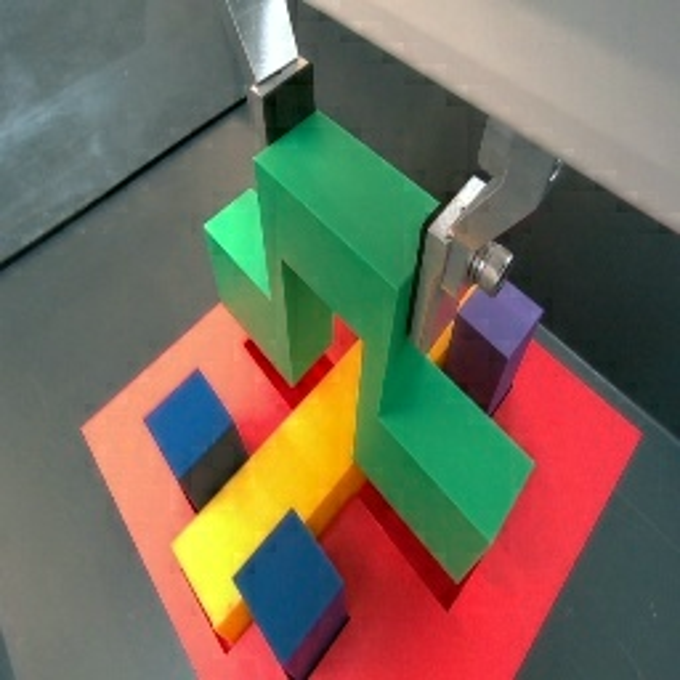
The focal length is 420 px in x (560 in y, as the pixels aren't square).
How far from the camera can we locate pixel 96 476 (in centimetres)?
29.0

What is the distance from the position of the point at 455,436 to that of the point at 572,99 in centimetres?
11.2

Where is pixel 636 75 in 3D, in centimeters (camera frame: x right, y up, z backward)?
(4.1, 2.7, -5.5)

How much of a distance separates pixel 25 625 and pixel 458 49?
0.323 m

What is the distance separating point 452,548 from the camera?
165mm

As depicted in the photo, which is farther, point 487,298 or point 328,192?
point 487,298

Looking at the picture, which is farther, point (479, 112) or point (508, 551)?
point (479, 112)

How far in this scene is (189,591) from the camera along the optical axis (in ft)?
0.671

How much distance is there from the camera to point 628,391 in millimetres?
297

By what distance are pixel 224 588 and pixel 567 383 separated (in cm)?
20.7

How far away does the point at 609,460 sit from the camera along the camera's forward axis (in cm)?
22.3

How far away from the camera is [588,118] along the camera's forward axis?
2.41 inches

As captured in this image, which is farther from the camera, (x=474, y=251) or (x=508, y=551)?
(x=508, y=551)

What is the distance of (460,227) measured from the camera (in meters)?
0.106

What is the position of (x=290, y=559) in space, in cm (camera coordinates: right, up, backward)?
(-1.6, -6.2, -15.6)

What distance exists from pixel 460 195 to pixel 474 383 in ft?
0.407

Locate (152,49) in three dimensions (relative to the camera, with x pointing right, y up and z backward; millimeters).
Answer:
(-190, 231, -435)

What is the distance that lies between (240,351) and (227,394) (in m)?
0.024

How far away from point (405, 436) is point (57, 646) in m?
0.237

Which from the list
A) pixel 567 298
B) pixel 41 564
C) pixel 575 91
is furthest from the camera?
pixel 567 298

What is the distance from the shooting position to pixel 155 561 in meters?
0.211

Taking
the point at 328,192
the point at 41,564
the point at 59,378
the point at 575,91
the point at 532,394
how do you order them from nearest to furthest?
the point at 575,91, the point at 328,192, the point at 532,394, the point at 41,564, the point at 59,378

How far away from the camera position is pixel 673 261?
248 mm
